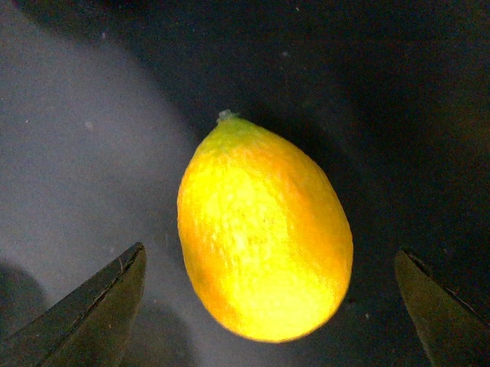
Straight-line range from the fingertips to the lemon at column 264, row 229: 15 millimeters.
